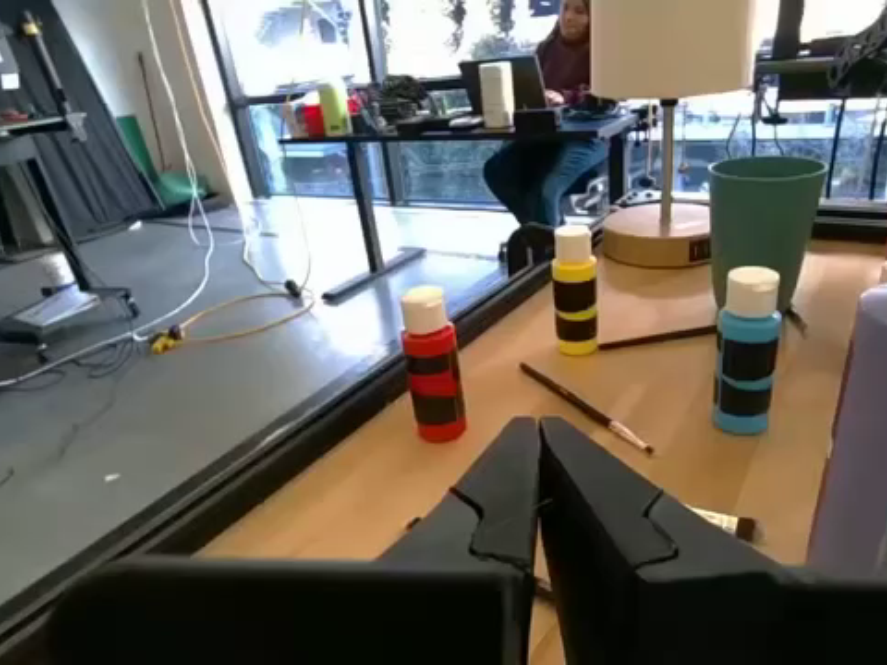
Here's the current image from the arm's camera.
<question>If you cut out the yellow bottle seen at (575,265) and the red paint bottle seen at (427,338) and pasted them in a row reversing their left-to-right order, which would be leftmost, the yellow bottle seen at (575,265) or the red paint bottle seen at (427,338)?</question>
<answer>the yellow bottle</answer>
<question>If a cursor moved straight across the picture from right to left, would it pass the red paint bottle seen at (427,338) before the yellow bottle seen at (575,265)?</question>
<answer>no</answer>
